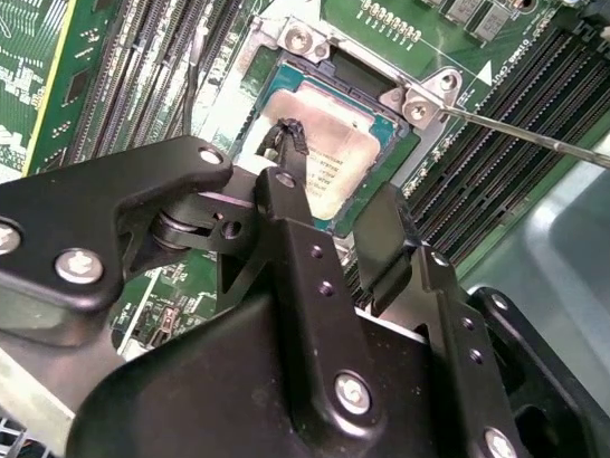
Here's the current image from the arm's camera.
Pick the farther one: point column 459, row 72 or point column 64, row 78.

point column 459, row 72

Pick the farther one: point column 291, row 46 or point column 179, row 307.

point column 179, row 307

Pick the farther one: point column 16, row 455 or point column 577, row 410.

point column 16, row 455

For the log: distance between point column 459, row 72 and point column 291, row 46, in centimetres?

5.8 cm

